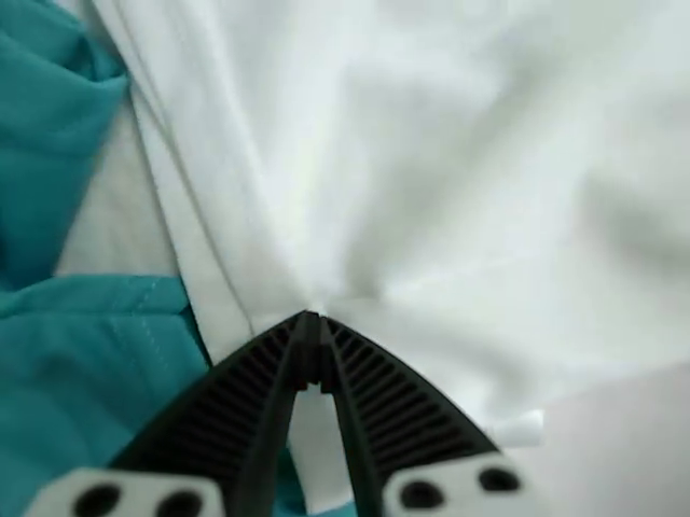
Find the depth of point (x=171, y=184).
5.6 in

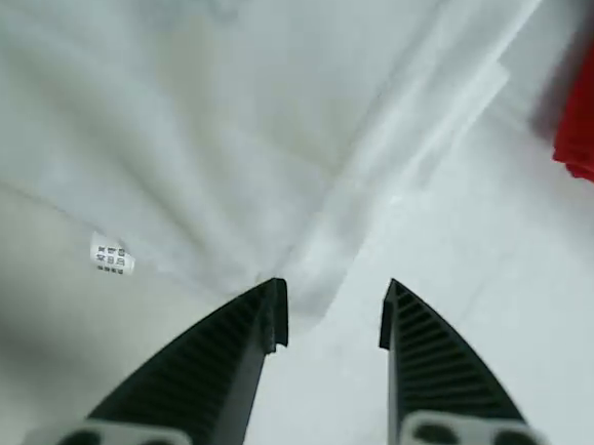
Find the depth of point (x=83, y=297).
7.4 in

